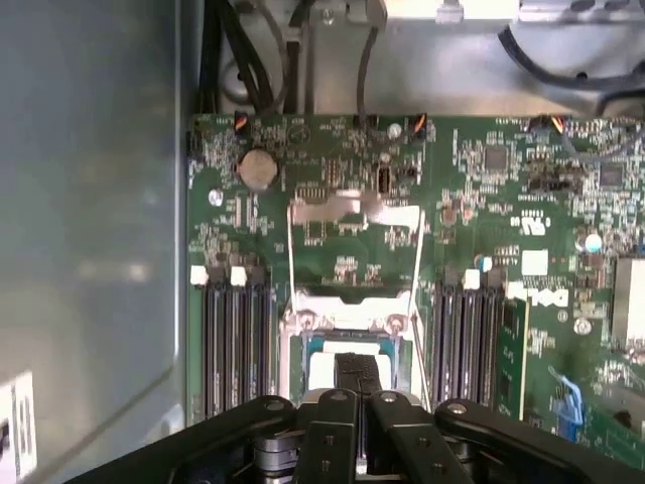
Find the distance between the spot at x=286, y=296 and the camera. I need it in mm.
214

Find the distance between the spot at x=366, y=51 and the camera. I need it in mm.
216

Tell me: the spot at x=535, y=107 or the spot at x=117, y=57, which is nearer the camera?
spot at x=117, y=57

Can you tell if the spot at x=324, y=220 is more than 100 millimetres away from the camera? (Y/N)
Y

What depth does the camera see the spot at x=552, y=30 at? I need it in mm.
215

